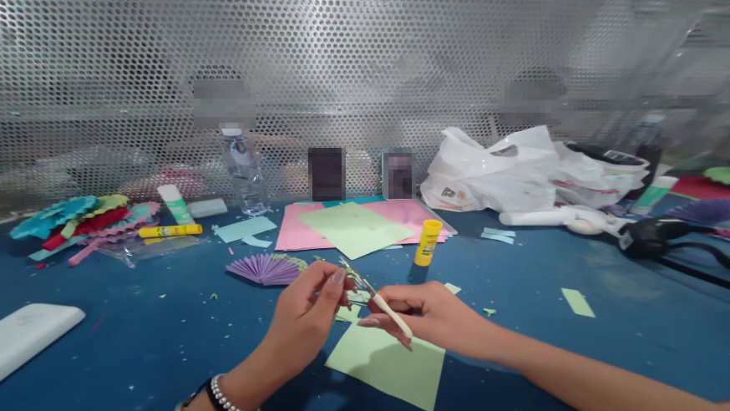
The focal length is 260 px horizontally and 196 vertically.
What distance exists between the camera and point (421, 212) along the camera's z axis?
588 millimetres

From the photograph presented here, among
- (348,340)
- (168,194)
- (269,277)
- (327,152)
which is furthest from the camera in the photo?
(327,152)

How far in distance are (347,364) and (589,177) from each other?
0.646 meters

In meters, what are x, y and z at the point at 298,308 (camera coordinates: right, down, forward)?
(-0.053, 0.109, 0.197)

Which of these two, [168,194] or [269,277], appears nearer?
[269,277]

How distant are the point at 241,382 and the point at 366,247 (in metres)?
0.307

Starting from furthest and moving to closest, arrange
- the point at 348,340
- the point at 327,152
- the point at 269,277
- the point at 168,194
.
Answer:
the point at 327,152, the point at 168,194, the point at 269,277, the point at 348,340

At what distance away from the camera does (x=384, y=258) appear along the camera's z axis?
42.4 cm

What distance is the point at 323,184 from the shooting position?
0.647 meters

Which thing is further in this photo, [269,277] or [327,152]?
[327,152]

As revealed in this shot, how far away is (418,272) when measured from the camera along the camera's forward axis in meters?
0.396

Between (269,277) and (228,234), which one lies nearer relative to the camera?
(269,277)

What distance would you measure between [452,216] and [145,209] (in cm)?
64.6

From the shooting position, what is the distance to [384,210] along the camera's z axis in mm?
590

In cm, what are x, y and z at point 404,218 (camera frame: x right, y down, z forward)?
(8.2, 3.8, 55.3)

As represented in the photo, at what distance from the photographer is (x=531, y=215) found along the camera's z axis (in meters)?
0.539

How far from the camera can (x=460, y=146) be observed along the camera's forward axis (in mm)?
515

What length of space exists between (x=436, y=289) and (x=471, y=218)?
1.291ft

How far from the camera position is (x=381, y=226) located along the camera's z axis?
20.25 inches

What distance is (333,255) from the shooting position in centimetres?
42.1

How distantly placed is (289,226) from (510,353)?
0.425 meters

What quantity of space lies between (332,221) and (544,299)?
0.375m

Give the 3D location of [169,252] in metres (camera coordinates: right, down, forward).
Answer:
(-0.334, 0.105, 0.415)
